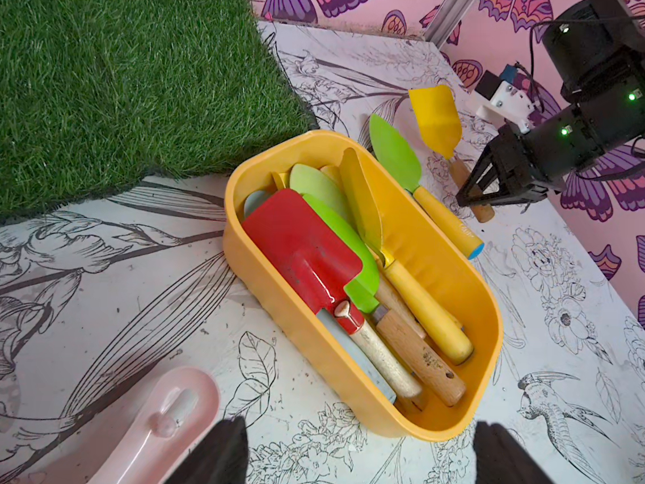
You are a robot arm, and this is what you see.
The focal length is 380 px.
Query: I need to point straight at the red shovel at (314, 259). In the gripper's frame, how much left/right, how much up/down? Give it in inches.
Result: left 1.4, down 2.5
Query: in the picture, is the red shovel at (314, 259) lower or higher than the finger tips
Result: higher
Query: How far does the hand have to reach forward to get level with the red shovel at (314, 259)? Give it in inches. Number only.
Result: 7.3
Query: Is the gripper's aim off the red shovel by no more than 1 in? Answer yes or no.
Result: no
